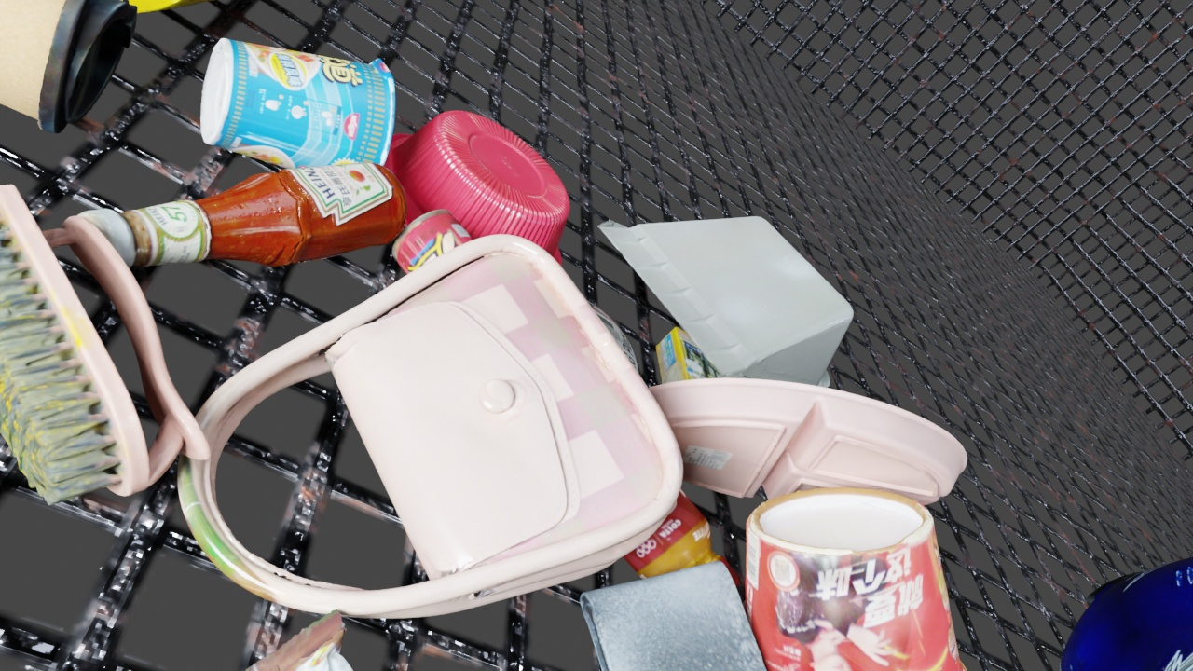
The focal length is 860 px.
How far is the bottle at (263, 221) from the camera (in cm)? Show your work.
Opposite edges: (114, 248), (404, 196)
Physical span ≈ 17.7 cm
Span in the image = sqrt((404 - 114)^2 + (248 - 196)^2) = 295 px
Distance = focal length * physical span / span in the image = 860 * 17.7 / 295 = 51.6 cm
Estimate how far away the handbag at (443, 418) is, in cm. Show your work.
Opposite edges: (224, 574), (622, 347)
Physical span ≈ 23.7 cm
Span in the image = sqrt((622 - 224)^2 + (574 - 347)^2) = 458 px
Distance = focal length * physical span / span in the image = 860 * 23.7 / 458 = 44.5 cm
